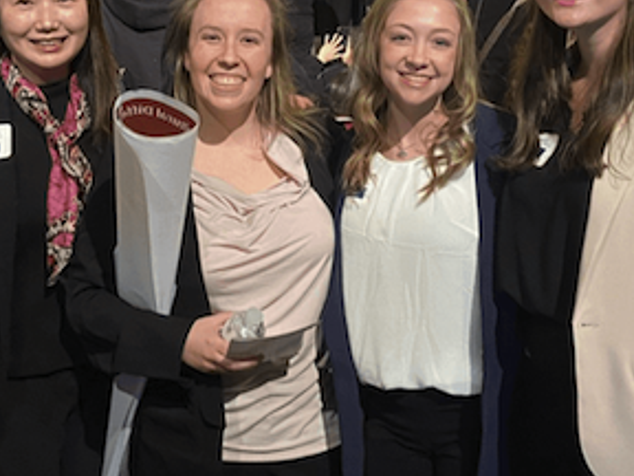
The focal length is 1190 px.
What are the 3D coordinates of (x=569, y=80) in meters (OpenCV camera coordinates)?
(0.43, -0.27, 2.03)

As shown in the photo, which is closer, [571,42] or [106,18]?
[571,42]

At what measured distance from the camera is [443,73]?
2.21 m

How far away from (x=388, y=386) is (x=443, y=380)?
0.10 metres

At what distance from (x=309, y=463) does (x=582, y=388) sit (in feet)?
1.86

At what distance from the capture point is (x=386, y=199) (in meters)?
2.21

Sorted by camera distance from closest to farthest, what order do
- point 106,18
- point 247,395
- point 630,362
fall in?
point 630,362 < point 247,395 < point 106,18

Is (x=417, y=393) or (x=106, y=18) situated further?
(x=106, y=18)

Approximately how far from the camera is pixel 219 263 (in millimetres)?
2105

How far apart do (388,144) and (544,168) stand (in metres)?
0.38

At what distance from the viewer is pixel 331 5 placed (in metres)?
10.7

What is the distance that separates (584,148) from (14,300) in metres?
1.08

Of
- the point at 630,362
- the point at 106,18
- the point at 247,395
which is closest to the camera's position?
the point at 630,362

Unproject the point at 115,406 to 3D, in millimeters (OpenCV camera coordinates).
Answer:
(-359, 300, 2141)

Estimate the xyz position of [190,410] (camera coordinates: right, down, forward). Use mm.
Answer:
(-221, 301, 2096)

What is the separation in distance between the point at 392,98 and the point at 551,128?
1.16 feet

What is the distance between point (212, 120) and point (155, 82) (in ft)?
4.48

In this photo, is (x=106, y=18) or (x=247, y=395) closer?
(x=247, y=395)

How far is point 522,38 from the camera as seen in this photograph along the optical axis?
2.10 meters

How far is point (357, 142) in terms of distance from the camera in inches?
90.9

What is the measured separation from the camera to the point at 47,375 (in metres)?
2.26

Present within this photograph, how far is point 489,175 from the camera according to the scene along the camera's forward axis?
2125 millimetres

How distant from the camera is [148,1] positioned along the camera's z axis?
3.49 m
